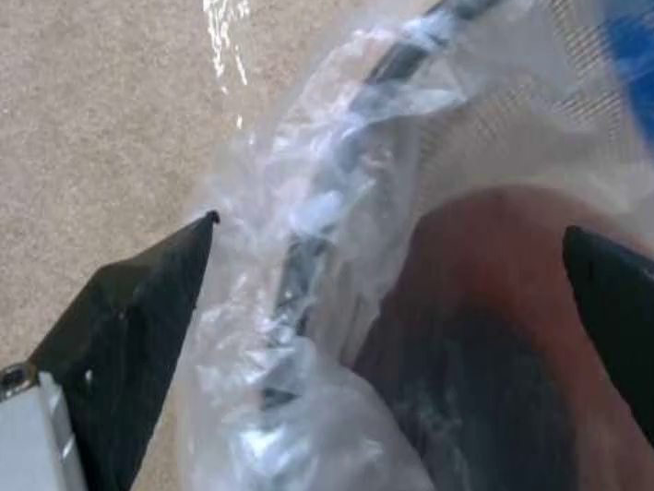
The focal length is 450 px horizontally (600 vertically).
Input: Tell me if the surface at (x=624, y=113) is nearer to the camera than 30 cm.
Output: yep
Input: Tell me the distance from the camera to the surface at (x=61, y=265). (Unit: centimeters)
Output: 36.5 cm
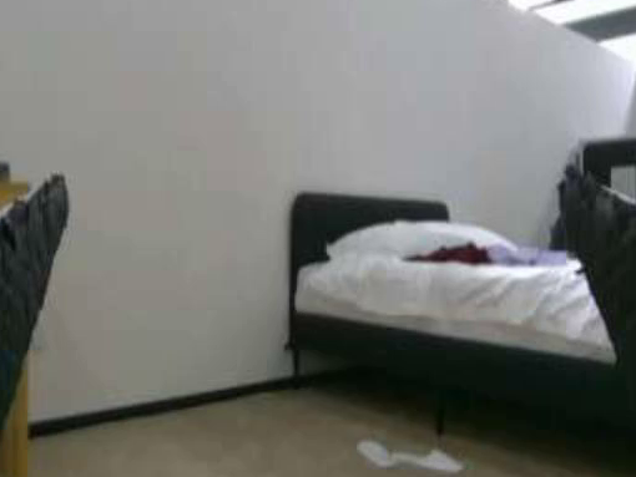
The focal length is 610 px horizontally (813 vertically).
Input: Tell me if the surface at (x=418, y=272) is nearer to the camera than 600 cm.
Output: yep
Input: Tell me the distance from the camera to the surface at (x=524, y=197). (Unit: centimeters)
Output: 496.2 cm
